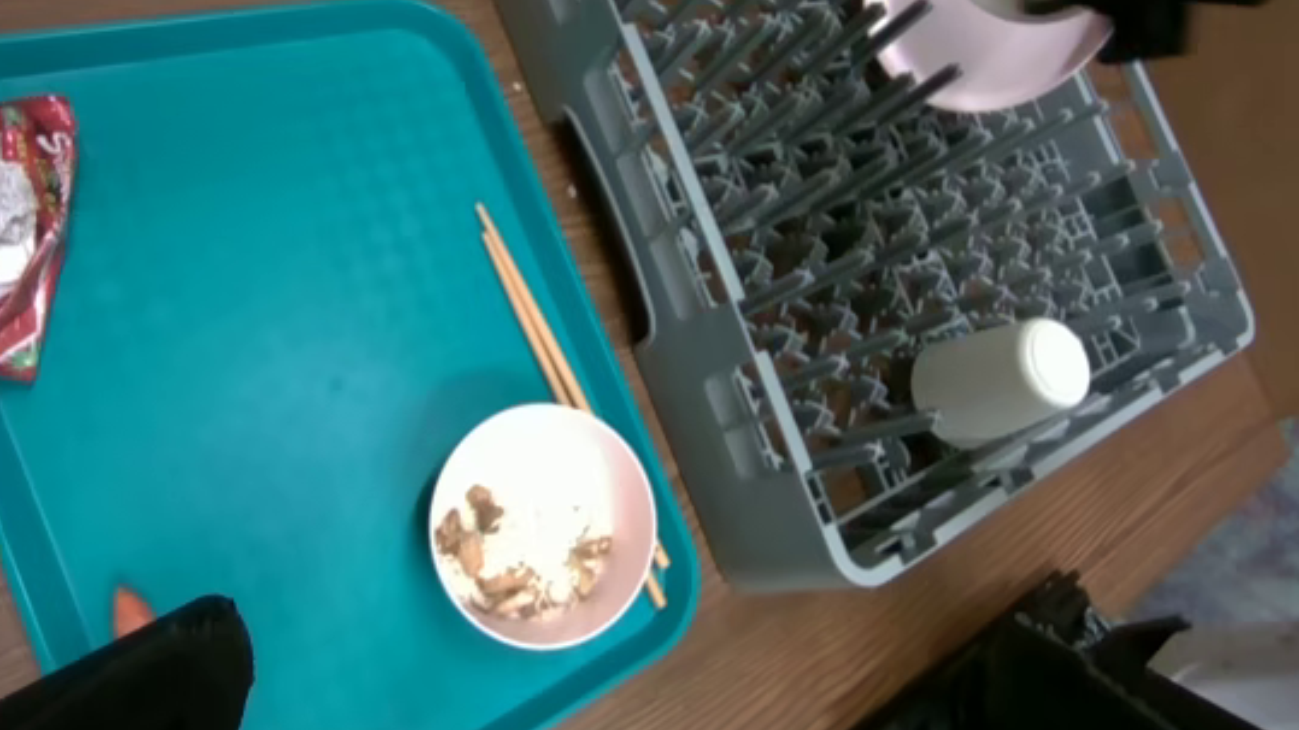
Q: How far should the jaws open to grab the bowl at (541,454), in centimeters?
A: 12.0 cm.
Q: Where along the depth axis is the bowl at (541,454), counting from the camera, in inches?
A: 16.7 in.
